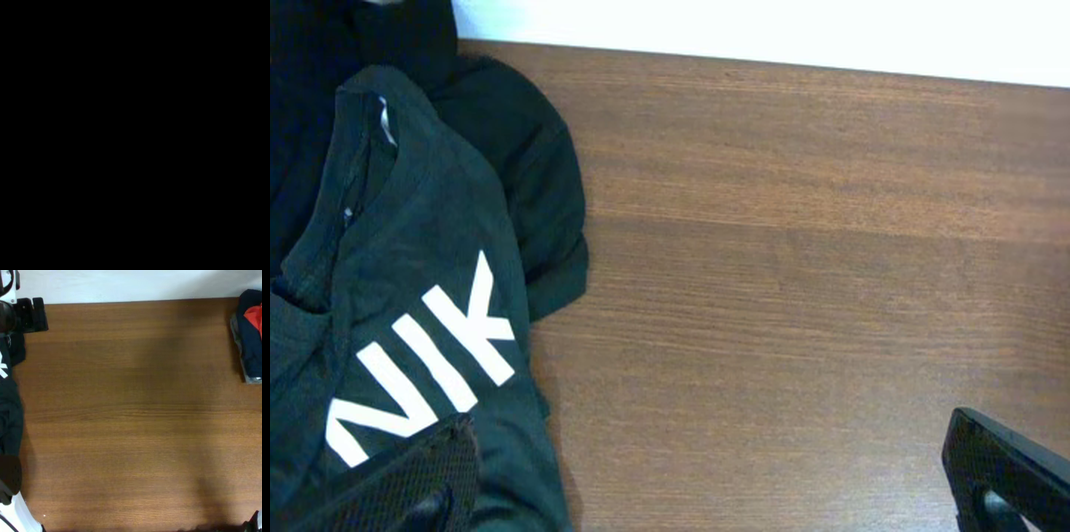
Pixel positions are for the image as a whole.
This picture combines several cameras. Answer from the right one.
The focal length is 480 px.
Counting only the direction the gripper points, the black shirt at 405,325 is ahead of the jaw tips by 216 mm.
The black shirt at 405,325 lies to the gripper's left.
